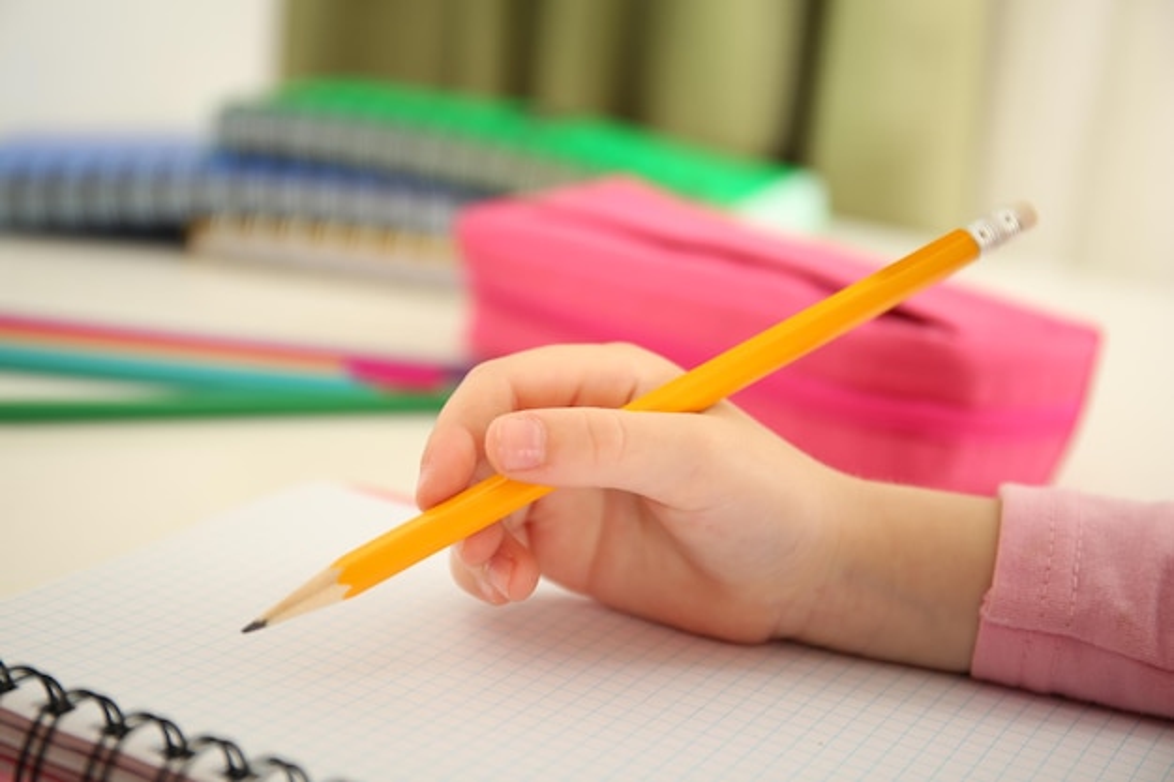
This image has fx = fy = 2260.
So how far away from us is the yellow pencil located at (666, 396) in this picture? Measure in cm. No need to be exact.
46
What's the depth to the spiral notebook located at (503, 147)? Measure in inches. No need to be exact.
33
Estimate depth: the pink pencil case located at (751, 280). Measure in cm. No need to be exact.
59
